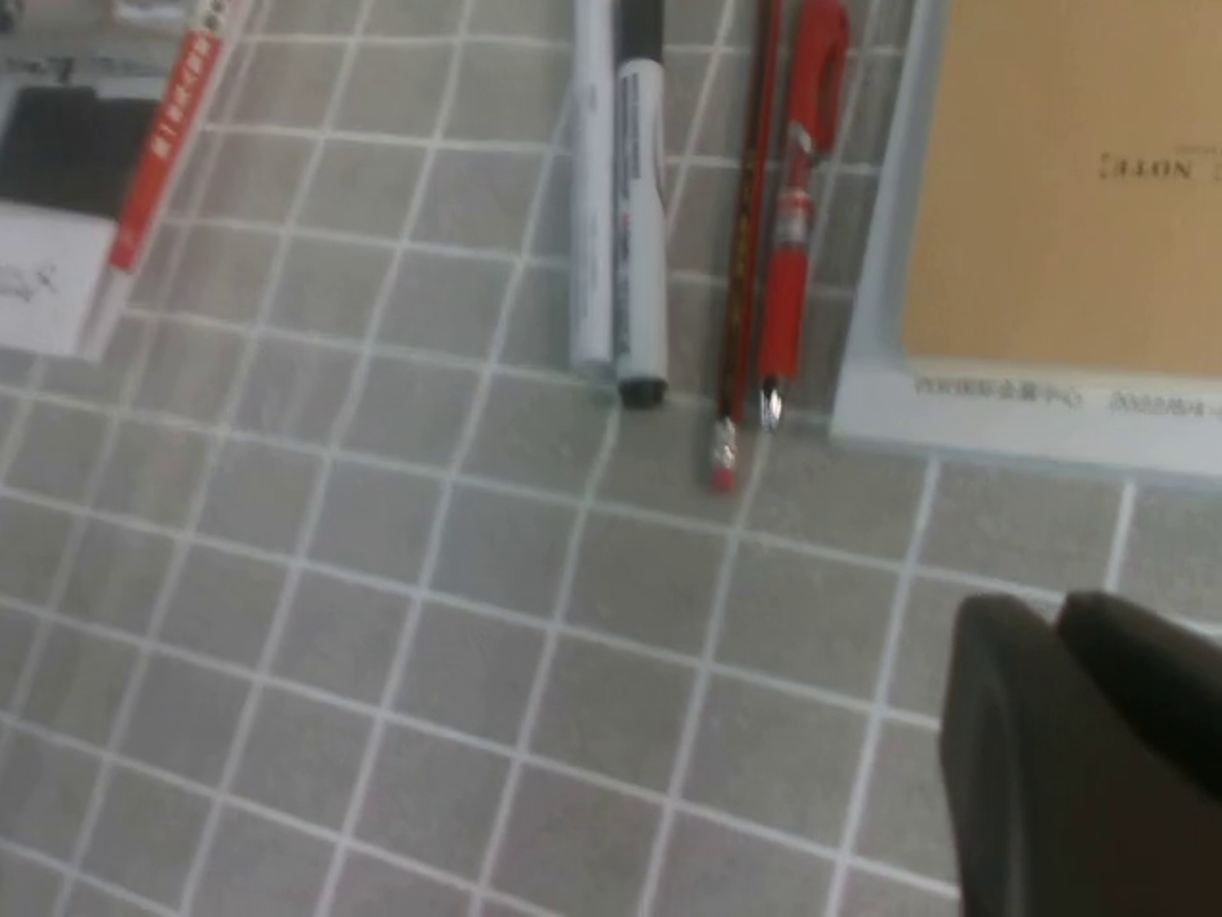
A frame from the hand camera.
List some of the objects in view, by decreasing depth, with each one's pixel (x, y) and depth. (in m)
- white booklet: [100, 115]; 0.448 m
- white marker: [592, 203]; 0.365 m
- red pen: [821, 46]; 0.355 m
- white marker: [642, 319]; 0.348 m
- red pencil: [732, 384]; 0.340 m
- brown notebook: [1070, 214]; 0.294 m
- white booklet: [1137, 425]; 0.290 m

